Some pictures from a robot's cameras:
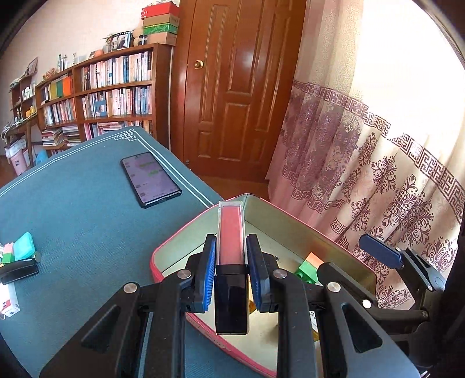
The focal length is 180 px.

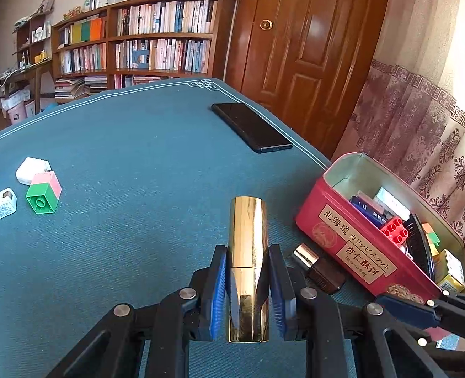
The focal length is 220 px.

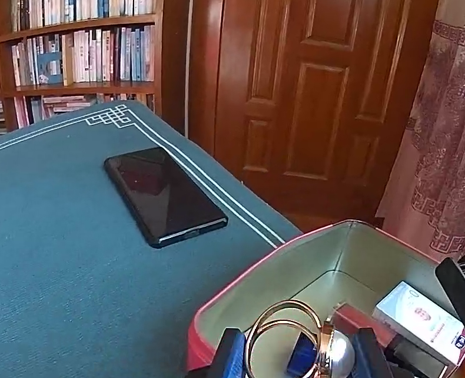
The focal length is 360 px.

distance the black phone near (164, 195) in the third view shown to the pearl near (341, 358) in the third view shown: 28.0 cm
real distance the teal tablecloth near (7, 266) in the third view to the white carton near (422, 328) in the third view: 34.5 cm
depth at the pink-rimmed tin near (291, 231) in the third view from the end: 24.6 cm
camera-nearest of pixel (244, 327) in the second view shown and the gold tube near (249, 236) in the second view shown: Pixel (244, 327) in the second view shown
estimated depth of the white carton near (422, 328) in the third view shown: 21.1 cm
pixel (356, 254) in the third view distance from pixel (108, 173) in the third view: 28.2 cm
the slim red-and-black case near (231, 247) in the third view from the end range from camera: 10.8 cm
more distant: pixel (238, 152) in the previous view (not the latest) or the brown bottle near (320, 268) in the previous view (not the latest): Pixel (238, 152) in the previous view (not the latest)
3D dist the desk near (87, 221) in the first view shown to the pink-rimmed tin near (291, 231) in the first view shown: 32.5 cm
